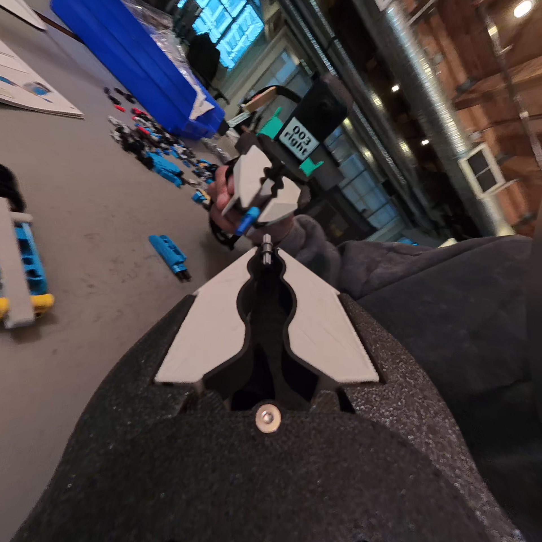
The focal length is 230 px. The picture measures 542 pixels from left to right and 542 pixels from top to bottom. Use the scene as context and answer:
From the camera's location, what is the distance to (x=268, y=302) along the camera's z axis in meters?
0.312

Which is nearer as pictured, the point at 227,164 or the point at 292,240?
the point at 227,164

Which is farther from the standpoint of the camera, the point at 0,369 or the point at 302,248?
the point at 302,248

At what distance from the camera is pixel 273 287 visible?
35.3 centimetres

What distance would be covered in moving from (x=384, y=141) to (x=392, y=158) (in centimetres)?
46.4

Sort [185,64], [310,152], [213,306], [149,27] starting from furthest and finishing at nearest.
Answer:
[185,64], [149,27], [310,152], [213,306]

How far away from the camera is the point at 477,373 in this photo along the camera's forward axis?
0.763 feet

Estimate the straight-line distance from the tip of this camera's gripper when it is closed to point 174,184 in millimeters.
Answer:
278

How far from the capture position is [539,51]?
7.701ft

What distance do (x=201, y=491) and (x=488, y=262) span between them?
15.86 inches

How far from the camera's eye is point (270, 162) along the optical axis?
23.6 cm

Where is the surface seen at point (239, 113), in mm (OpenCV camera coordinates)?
(-218, -1104, 1589)

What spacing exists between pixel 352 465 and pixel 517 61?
443.6 centimetres

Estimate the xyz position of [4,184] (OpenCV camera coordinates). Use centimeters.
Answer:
(-14.6, -4.7, 12.4)

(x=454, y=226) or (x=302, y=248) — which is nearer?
(x=302, y=248)

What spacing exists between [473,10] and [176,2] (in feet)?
11.405

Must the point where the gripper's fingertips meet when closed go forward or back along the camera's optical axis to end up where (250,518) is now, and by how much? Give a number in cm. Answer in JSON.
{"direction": "back", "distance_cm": 11.4}

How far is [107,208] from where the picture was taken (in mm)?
213

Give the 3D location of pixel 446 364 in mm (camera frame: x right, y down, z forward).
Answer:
(195, 104, 253)

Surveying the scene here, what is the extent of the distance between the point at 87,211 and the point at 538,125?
4.505m

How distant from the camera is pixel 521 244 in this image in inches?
11.72

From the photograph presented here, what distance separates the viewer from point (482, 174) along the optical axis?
10.368 feet

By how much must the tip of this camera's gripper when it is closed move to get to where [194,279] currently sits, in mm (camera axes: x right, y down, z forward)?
(-83, 24, 94)

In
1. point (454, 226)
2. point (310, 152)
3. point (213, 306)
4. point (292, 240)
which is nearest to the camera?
point (213, 306)

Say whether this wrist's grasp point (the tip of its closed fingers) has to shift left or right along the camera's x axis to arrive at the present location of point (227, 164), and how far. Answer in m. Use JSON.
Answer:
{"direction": "left", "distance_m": 0.053}

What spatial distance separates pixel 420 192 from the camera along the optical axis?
4.862m

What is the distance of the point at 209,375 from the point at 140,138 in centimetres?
40.9
